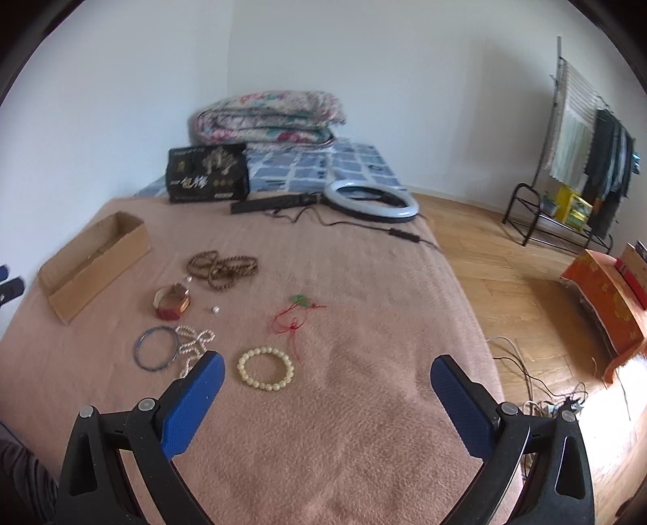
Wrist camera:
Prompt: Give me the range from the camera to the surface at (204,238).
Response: 457 millimetres

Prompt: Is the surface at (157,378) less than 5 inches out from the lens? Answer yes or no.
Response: No

